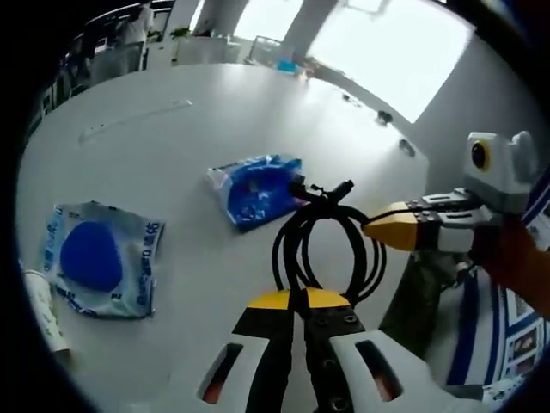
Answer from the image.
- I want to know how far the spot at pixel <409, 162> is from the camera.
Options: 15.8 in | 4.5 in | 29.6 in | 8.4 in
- 29.6 in
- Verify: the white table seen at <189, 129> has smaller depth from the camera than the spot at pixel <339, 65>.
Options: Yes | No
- Yes
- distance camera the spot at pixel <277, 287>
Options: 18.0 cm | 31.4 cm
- 18.0 cm
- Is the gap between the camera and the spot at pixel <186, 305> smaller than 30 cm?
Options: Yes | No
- Yes
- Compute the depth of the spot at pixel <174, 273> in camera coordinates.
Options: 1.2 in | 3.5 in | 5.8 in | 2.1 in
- 5.8 in
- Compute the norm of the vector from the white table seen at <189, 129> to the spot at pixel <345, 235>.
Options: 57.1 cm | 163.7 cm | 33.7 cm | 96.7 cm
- 33.7 cm
